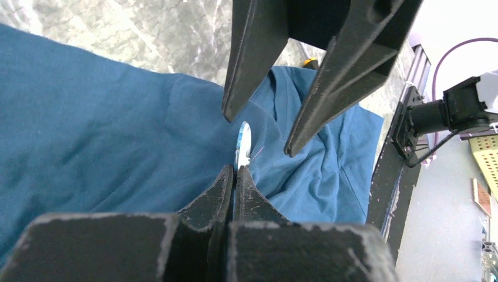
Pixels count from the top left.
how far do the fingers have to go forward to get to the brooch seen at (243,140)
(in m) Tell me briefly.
Around 0.016 meters forward.
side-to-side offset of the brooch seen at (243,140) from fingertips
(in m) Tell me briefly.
Should be 0.003 meters right.
